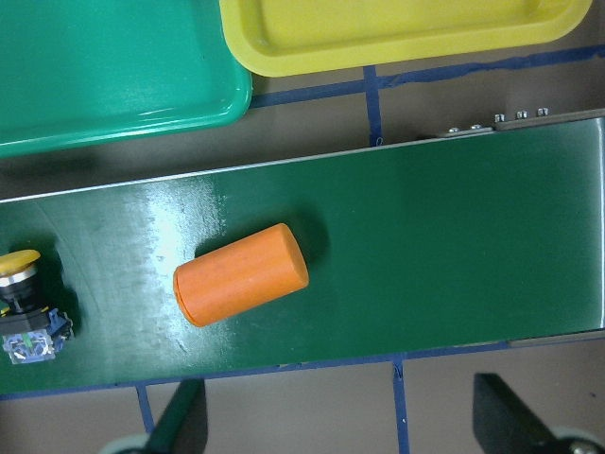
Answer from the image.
1. How far off is the point at x=186, y=413 from whoever took this picture?
It's about 12.3 cm away.
2. What distance separates the point at x=473, y=15 from the camera?
It's roughly 33.4 cm from the lens.
3. So how far is the point at x=324, y=218 from the point at x=71, y=138?
It comes to 21.3 cm.
